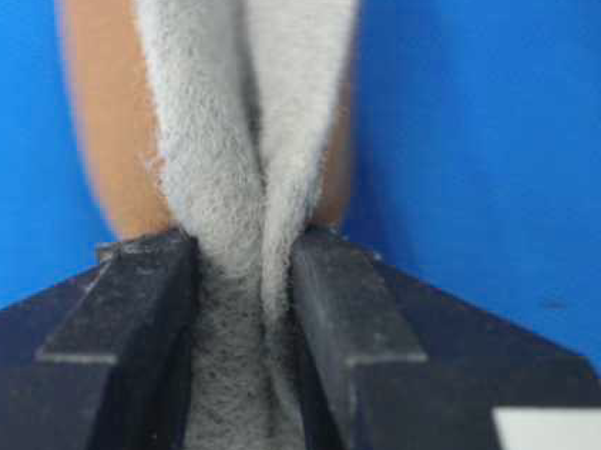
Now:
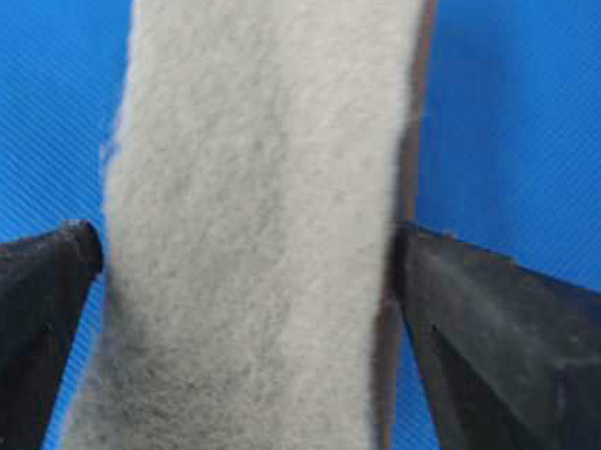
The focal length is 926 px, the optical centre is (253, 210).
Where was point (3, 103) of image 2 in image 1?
out of view
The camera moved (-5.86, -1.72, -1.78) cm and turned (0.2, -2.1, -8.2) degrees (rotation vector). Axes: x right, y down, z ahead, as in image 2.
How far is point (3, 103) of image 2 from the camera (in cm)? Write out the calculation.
In image 1: out of view, so can't triangulate
Depth ≈ 19.3 cm
